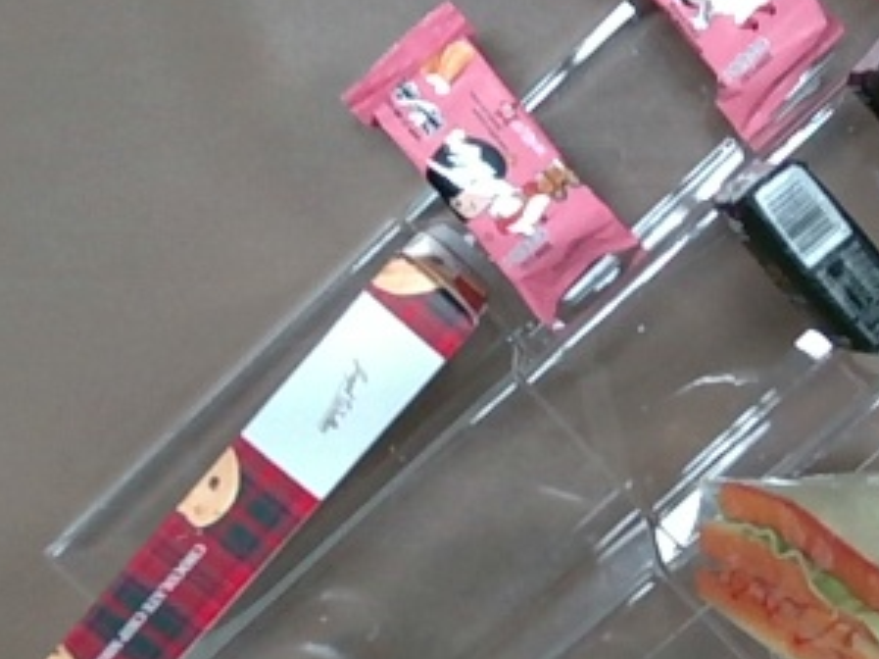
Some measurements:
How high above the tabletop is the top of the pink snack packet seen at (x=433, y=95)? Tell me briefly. It reaches 6.8 centimetres.
